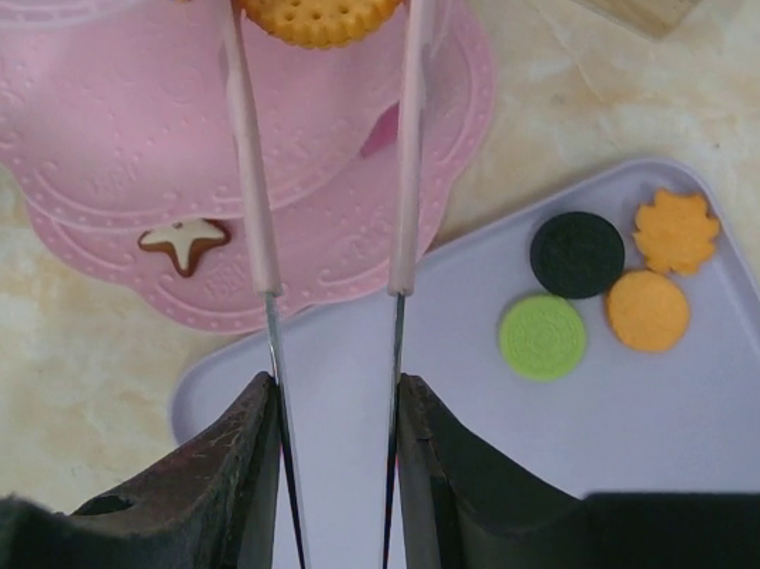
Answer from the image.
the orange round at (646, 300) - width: 43 millimetres
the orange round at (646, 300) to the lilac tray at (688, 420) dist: 68 millimetres
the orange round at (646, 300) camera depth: 313 millimetres
